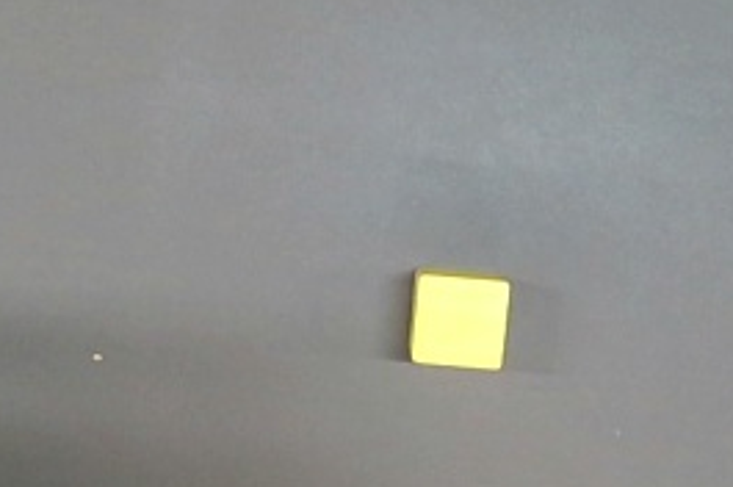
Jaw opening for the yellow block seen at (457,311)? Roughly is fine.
5 cm

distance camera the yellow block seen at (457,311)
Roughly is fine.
59 cm

